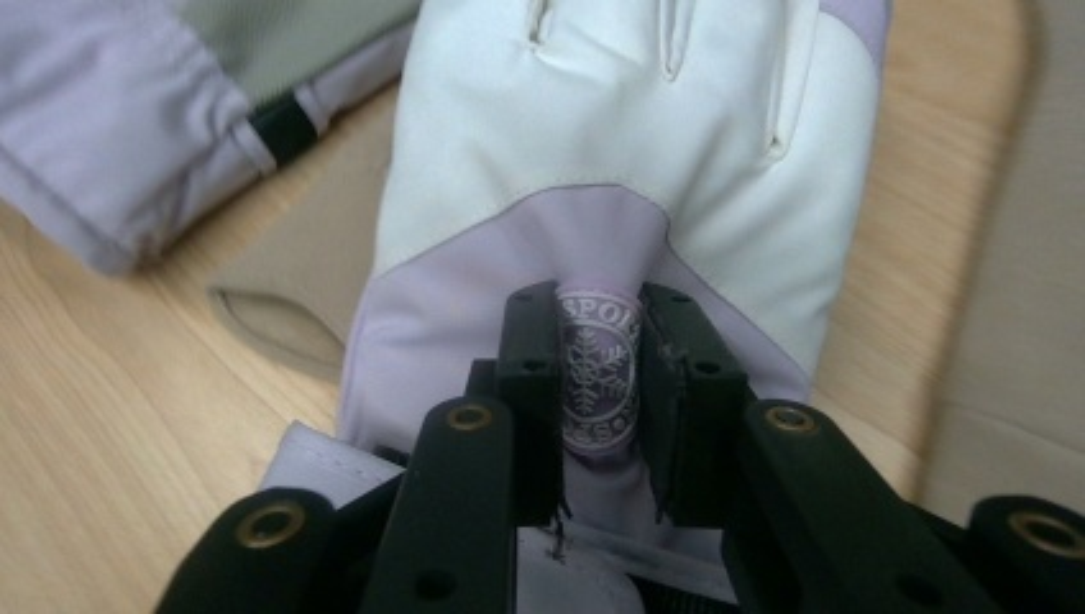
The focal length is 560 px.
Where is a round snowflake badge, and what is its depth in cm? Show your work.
Position in the image: (594, 374)
Edges: (600, 292), (600, 464)
Apparent size = 464 - 292 = 172 px
True size: about 2.8 cm
Depth = focal length * true size / apparent size = 560 * 2.8 / 172 = 9.1 cm
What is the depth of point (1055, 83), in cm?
16.1
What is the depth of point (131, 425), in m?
0.148
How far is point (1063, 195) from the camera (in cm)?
14.8
